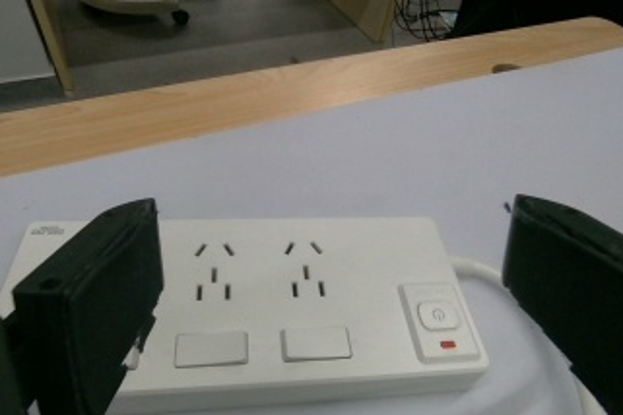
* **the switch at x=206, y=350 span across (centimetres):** 1.2
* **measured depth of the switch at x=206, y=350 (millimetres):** 174
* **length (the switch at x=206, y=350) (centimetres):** 2.9
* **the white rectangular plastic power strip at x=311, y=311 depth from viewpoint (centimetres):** 19.1
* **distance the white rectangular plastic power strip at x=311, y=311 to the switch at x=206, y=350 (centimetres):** 4.9
